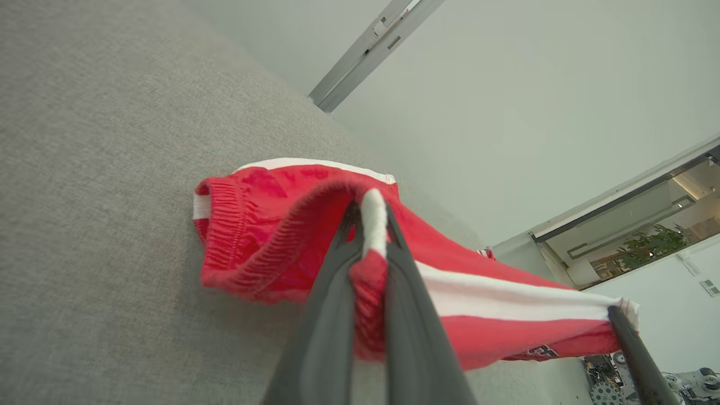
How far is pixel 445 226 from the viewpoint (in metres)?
0.54

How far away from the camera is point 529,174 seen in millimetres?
938

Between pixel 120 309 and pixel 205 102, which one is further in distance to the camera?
pixel 205 102

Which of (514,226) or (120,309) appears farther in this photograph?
(514,226)

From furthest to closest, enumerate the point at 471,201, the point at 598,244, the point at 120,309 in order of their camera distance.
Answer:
the point at 598,244 → the point at 471,201 → the point at 120,309

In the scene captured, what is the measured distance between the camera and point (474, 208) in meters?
1.05

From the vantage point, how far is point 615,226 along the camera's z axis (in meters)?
3.45

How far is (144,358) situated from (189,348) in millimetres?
21

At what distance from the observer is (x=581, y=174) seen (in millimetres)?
945

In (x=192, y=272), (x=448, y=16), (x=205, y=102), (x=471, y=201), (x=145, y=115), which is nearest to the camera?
(x=192, y=272)

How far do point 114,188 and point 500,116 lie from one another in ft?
2.80

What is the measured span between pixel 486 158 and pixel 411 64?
408mm

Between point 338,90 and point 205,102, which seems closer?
point 205,102

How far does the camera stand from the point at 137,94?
0.20 meters

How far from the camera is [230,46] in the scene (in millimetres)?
336

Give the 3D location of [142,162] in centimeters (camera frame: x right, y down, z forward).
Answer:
(-14.4, -1.9, 17.6)

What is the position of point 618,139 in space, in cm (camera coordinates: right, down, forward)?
(82.6, -16.5, 85.1)

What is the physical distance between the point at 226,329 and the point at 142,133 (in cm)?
14.5

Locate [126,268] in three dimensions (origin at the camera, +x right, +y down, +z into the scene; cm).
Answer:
(-12.7, 4.2, 14.3)

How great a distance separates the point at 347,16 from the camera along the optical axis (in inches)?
23.23

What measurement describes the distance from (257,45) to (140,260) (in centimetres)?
61.1

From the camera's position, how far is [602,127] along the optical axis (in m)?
0.82

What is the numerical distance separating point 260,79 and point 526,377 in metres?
0.61
